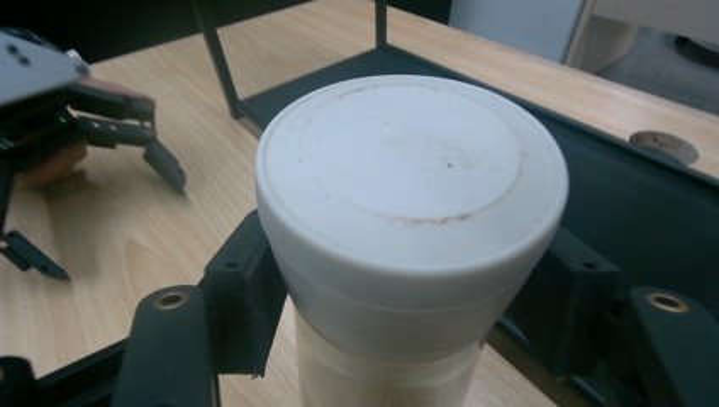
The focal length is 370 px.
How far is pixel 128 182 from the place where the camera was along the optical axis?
0.272 metres

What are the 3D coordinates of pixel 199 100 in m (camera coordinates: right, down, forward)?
(-0.152, -0.098, 0.350)

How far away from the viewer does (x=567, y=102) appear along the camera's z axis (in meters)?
0.323

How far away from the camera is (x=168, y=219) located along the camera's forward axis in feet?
0.800

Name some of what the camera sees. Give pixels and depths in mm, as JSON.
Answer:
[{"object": "white-lidded jar", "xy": [411, 221], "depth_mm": 59}]

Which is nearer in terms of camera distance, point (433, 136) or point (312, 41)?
point (433, 136)

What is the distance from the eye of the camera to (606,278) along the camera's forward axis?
7.2 centimetres

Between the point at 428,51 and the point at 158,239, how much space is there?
1.080ft

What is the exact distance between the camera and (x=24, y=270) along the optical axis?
0.646 feet

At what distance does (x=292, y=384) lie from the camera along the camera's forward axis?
169mm

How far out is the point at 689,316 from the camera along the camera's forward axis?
6.2 cm

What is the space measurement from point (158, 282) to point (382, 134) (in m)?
0.190

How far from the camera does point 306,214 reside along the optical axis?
61mm

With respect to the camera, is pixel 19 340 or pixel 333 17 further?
pixel 333 17

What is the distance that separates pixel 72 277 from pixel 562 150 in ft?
1.059

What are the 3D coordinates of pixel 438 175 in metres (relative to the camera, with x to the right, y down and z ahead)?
(0.014, -0.005, 0.066)

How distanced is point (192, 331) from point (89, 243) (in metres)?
0.222

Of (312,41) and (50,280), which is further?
(312,41)
